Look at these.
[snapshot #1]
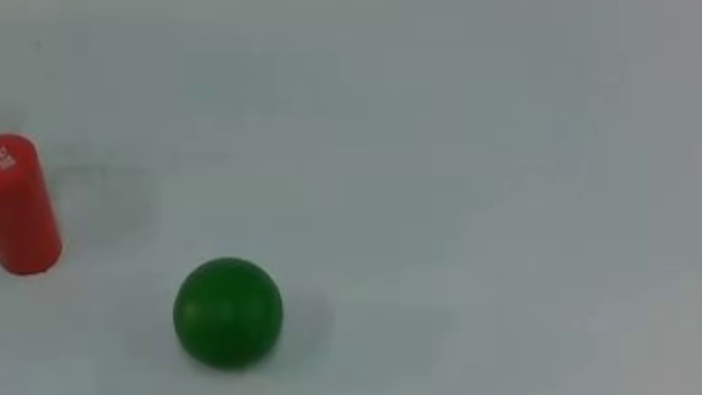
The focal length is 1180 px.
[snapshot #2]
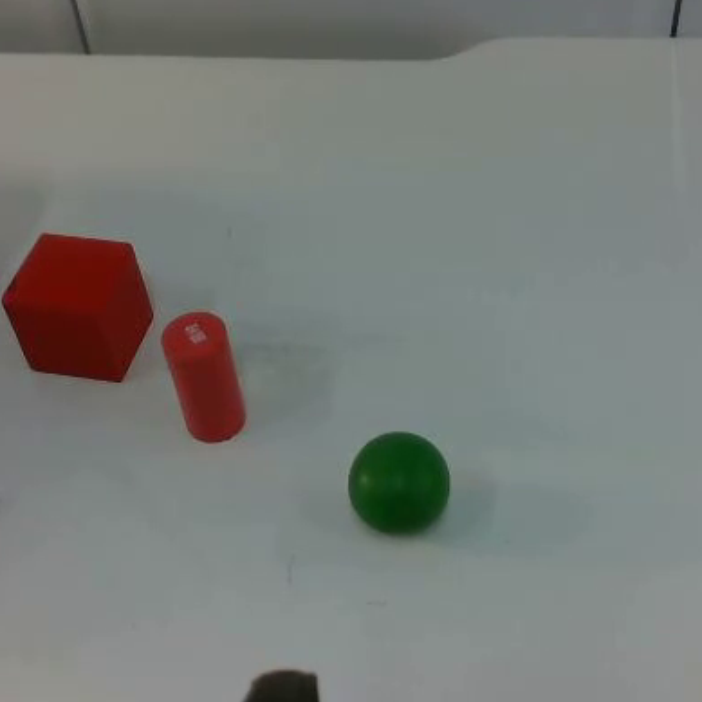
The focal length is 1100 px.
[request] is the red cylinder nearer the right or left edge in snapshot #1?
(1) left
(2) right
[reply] 1
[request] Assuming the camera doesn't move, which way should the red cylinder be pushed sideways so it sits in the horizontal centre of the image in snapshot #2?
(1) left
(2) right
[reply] 2
